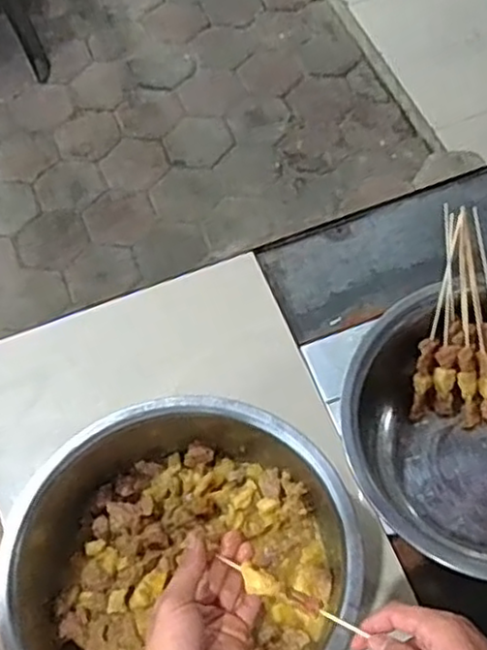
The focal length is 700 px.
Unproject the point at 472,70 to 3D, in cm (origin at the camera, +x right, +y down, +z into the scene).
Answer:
(68.3, -74.5, 215.5)

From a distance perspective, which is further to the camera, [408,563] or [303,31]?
[303,31]

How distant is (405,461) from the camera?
69.9 cm

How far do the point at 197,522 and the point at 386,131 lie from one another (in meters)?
1.770

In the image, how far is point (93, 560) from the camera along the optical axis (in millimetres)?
645

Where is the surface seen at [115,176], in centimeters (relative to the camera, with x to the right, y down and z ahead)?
(-38.1, -43.5, 221.1)

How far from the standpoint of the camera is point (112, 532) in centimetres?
65.5

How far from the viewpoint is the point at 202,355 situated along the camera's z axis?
0.819 metres

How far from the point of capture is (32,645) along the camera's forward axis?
55.8 cm

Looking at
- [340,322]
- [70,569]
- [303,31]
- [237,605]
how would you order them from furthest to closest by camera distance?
[303,31] → [340,322] → [70,569] → [237,605]

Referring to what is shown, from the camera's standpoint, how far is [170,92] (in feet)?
7.784

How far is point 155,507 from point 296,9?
222.3 centimetres

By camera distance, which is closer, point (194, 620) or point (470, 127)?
point (194, 620)

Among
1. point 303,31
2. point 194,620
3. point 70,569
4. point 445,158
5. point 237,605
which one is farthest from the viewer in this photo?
point 303,31

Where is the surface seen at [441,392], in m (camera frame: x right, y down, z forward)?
(0.205, 0.071, 0.712)

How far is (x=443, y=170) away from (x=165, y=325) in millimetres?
1268

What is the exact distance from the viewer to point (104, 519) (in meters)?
0.658

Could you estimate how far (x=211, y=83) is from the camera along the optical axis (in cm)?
235.7

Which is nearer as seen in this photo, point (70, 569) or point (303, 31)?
point (70, 569)

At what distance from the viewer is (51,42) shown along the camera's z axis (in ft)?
8.432

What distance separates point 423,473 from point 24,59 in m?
2.232

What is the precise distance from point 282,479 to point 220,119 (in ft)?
5.929

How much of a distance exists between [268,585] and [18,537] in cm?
23.5
